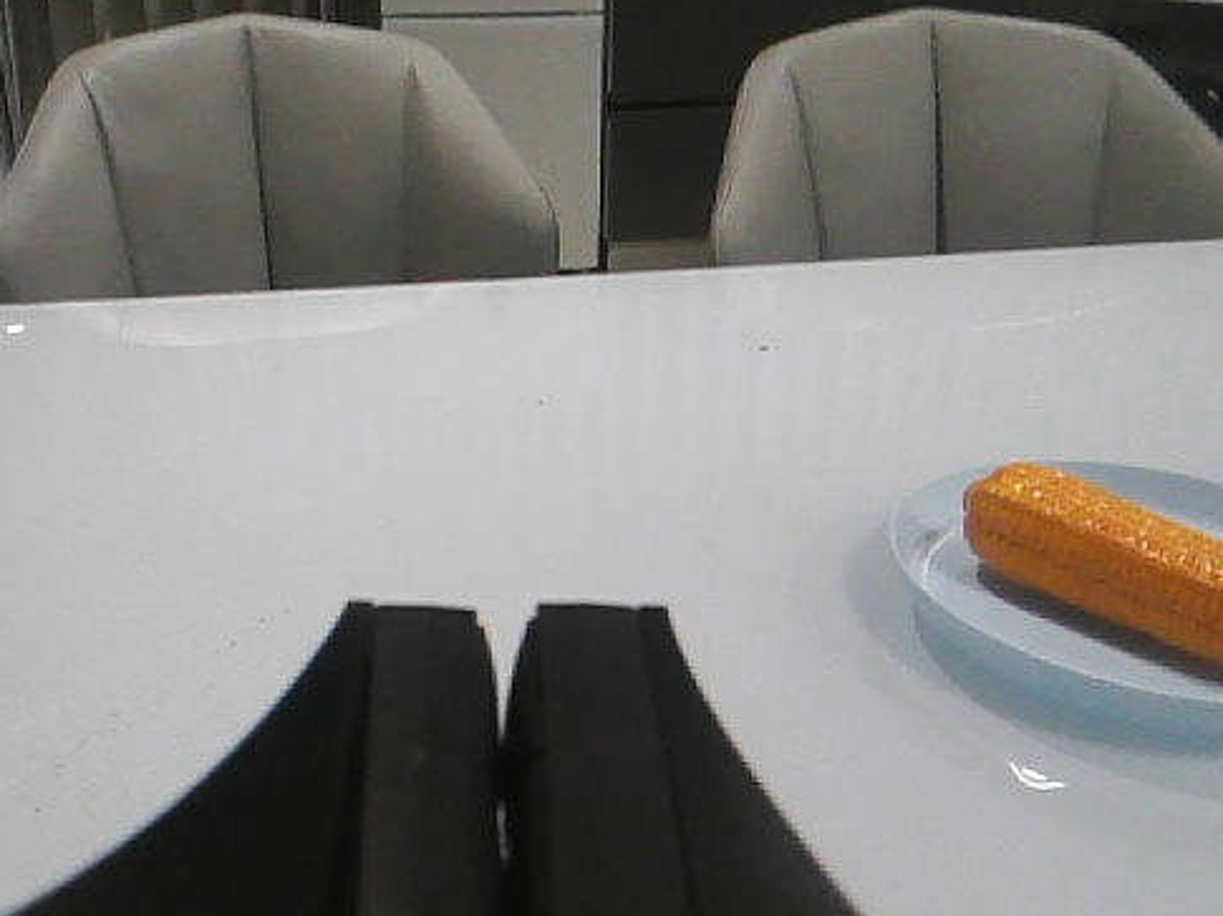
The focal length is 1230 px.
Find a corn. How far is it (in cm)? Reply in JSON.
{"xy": [1050, 528], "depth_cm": 46.4}
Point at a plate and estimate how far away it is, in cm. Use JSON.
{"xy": [1012, 647], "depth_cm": 42.8}
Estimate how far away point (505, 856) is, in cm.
8.7
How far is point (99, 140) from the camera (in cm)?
108.6
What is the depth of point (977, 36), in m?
1.13
